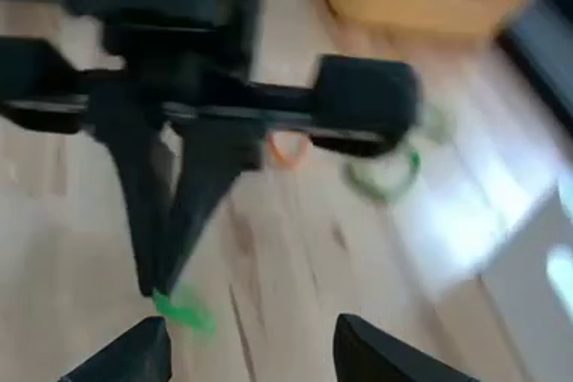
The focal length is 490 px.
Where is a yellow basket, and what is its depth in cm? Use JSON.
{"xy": [454, 14], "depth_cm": 46.7}
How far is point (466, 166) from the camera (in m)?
0.395
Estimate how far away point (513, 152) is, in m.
0.419
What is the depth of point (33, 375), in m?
0.234
